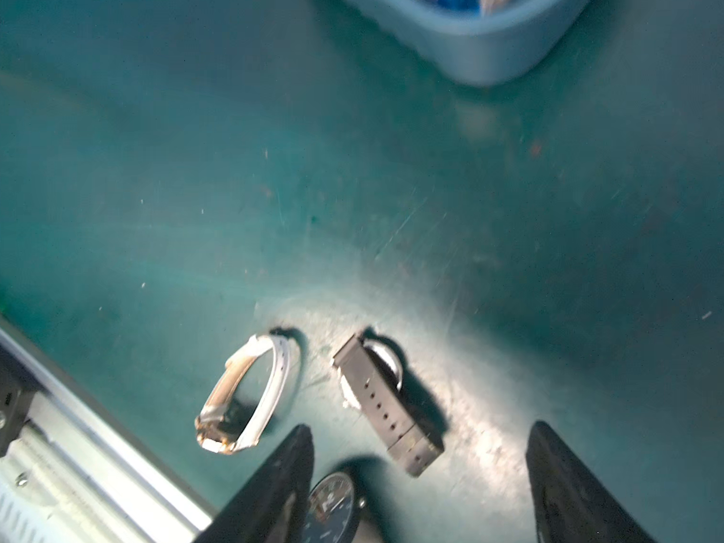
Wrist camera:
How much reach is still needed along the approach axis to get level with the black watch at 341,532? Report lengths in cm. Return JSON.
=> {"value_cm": 2.6}
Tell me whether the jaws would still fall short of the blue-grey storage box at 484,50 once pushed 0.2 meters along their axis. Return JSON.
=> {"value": false}
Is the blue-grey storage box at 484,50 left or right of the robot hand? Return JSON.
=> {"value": "right"}
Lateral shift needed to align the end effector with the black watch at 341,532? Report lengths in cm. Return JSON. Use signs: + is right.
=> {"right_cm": -4.0}
